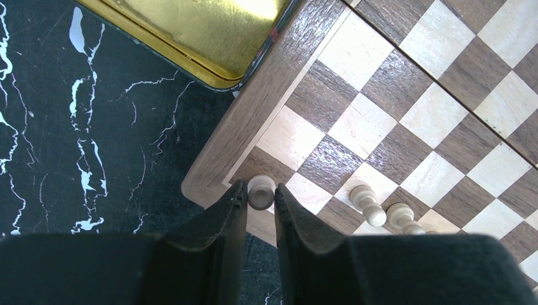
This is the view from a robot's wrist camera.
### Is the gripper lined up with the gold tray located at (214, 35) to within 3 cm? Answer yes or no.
no

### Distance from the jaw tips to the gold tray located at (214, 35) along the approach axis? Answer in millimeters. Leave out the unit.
74

